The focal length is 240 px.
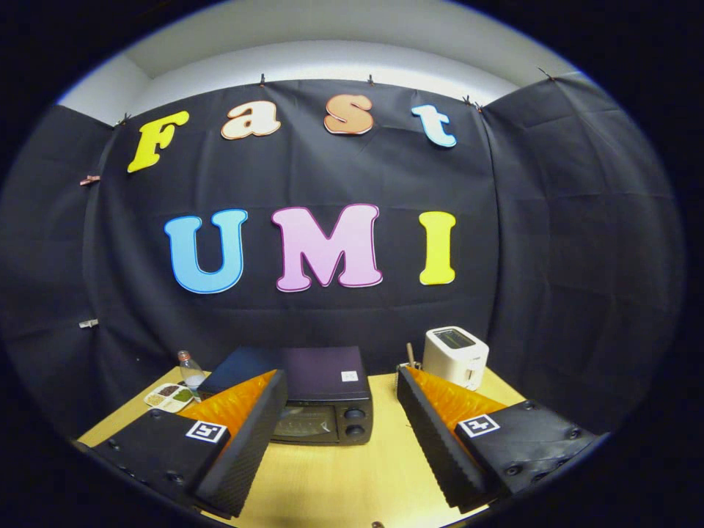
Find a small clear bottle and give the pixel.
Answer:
(189,369)

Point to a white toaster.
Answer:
[455, 356]

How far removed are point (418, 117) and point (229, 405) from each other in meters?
1.125

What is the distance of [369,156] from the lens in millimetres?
763

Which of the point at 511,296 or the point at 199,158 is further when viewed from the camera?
the point at 511,296

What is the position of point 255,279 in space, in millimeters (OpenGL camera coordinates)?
(-312, -56, -721)

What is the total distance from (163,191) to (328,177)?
25.33 inches

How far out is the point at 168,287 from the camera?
66.3 centimetres

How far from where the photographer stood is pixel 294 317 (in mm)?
747

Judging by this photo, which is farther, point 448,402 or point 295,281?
point 295,281

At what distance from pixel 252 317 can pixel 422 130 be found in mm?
1055

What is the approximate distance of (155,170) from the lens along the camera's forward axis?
615mm

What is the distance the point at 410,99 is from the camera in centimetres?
78.3

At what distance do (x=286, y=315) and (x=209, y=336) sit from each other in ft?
1.038

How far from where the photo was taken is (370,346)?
79.2cm

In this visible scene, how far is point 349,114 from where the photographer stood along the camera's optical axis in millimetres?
742

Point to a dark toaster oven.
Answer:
(320,400)

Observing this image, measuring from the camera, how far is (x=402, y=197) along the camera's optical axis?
2.586ft

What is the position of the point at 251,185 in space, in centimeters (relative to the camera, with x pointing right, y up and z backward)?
(-33.6, 30.4, -70.3)

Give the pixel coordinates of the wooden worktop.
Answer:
(342,477)

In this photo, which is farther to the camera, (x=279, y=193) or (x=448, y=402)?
(x=279, y=193)
